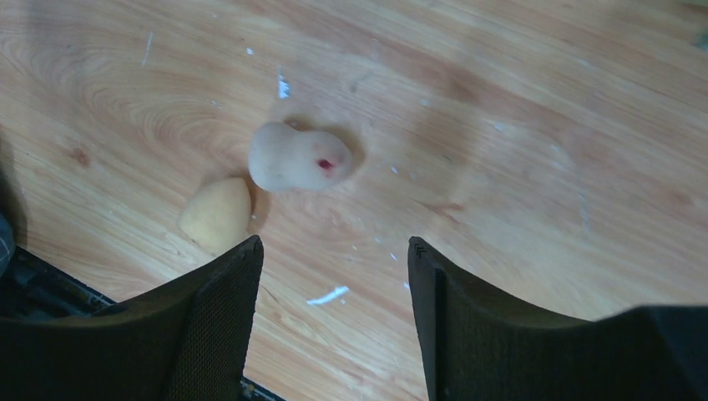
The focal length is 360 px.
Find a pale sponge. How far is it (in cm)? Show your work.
Location: (296, 159)
Opposite edges: (248, 156), (351, 156)
Span in pixels = 351 − 248 = 103 px
Physical span ≈ 5.4 cm
Depth = focal length × physical span ÷ span in pixels = 360 × 5.4 ÷ 103 = 18.9 cm
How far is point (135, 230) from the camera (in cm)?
27.1
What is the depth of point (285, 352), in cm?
27.0
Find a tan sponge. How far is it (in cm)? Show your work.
Location: (216, 213)
Opposite edges: (188, 236), (250, 196)
Span in pixels = √((250 − 188)² + (236 − 196)²) = 74 px
Physical span ≈ 4.2 cm
Depth = focal length × physical span ÷ span in pixels = 360 × 4.2 ÷ 74 = 20.4 cm
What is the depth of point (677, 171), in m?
0.17
